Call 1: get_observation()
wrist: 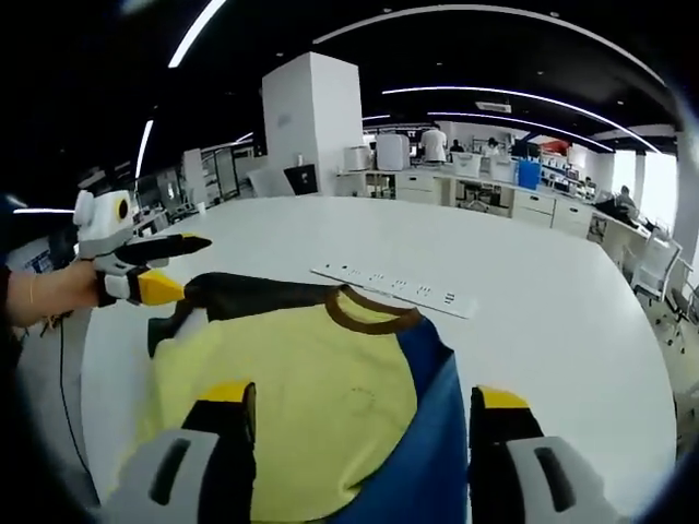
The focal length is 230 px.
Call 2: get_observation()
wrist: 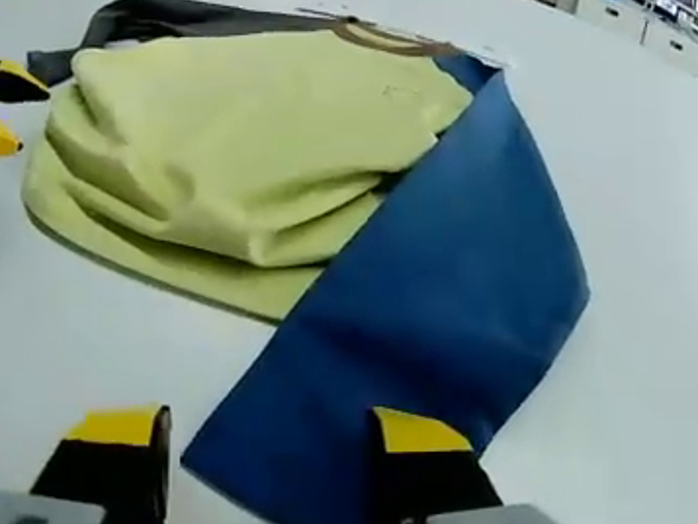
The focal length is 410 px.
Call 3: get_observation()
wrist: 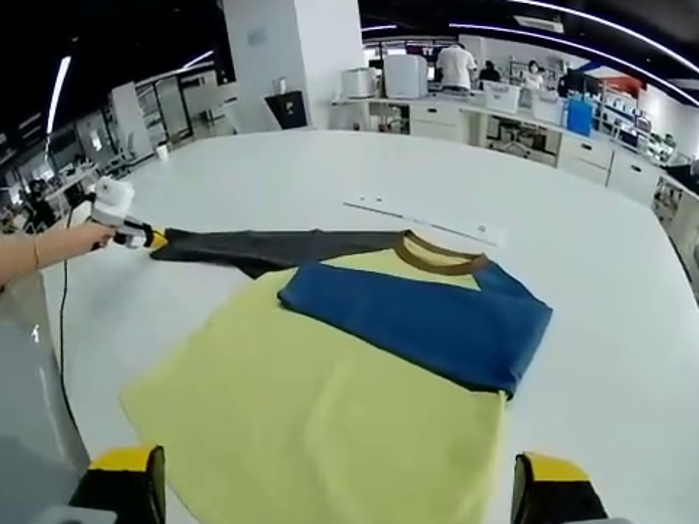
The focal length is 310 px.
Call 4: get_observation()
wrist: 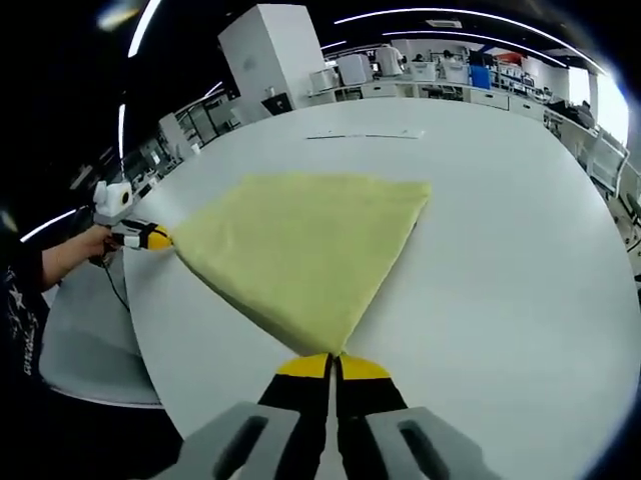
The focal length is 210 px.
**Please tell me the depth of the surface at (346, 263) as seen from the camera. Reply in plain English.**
Estimated at 17.6 centimeters.

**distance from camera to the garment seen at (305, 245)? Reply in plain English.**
The depth is 20.4 centimeters.

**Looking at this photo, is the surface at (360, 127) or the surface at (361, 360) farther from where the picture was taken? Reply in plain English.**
The surface at (360, 127) sits farther back.

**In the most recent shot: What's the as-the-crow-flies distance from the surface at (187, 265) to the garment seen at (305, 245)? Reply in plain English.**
Approximately 19.9 centimeters.

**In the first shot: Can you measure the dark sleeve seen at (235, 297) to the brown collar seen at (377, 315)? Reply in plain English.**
The distance is about 24.2 centimeters.

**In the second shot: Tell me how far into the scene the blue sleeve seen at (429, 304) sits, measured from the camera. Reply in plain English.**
Close to 16.2 centimeters.

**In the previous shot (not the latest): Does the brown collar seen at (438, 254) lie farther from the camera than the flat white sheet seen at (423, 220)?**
No.

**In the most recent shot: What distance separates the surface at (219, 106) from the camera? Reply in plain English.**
441.1 centimeters or so.

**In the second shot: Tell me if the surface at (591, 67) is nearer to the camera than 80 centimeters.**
Yes.

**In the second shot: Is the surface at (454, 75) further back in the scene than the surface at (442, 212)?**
Yes.

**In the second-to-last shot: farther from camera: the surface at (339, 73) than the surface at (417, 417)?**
Yes.

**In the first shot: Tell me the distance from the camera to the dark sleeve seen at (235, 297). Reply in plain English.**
Approximately 35.2 centimeters.

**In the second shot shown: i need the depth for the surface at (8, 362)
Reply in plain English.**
Close to 12.4 centimeters.

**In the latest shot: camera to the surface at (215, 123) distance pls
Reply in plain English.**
It's roughly 487.4 centimeters from the lens.

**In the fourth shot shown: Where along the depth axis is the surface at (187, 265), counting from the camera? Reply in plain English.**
26.2 centimeters, roughly.

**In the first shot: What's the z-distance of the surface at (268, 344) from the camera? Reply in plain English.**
The camera is 26.9 centimeters from the surface at (268, 344).

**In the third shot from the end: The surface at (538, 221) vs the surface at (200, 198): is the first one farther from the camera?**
Yes.

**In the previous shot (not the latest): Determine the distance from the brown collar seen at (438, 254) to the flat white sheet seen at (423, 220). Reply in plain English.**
Estimated: 11.1 centimeters.

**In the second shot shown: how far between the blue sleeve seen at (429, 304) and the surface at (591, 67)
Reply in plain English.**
About 51.4 centimeters apart.

